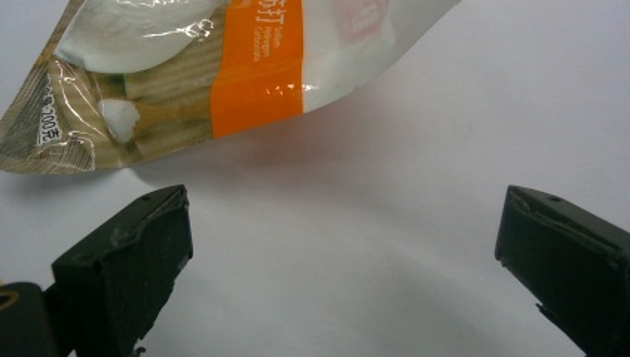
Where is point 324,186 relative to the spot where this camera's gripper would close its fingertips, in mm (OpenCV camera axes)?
(-4, -3, 40)

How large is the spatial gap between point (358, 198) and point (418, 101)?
0.067 metres

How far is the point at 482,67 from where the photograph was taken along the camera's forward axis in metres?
0.186

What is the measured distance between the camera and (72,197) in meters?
0.150

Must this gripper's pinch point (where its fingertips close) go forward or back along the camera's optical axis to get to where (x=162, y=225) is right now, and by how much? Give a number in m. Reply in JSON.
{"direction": "back", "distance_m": 0.037}

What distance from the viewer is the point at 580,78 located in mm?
181

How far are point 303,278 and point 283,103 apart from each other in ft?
0.233

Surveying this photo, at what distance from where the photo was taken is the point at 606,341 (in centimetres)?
6.0

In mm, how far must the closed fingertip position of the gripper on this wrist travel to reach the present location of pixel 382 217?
41

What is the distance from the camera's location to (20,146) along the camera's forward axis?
141mm

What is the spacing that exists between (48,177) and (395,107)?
0.581 ft

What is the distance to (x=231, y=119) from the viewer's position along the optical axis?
0.120 metres

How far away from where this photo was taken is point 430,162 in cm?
15.8

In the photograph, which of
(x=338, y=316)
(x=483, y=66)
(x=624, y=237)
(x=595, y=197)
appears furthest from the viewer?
(x=483, y=66)

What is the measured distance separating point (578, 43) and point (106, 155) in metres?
0.269

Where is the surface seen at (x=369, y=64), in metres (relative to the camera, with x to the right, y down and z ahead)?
(0.018, -0.036, 0.104)

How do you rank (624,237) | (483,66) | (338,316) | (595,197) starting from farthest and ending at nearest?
1. (483,66)
2. (595,197)
3. (338,316)
4. (624,237)

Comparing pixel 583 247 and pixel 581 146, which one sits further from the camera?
pixel 581 146

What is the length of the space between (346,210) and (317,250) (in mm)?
23

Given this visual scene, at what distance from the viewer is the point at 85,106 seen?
0.146 metres

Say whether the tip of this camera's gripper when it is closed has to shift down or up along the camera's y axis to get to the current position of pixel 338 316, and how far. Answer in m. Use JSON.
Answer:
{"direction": "down", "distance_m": 0.048}

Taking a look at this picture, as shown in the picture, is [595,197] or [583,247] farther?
[595,197]

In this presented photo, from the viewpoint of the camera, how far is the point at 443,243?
5.52 inches

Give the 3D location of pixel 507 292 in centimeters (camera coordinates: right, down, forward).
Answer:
(7.9, 4.7, 13.1)

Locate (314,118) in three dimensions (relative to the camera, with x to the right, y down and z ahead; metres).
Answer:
(0.000, -0.031, 0.170)

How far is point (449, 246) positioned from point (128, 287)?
122 millimetres

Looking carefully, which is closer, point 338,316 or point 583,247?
point 583,247
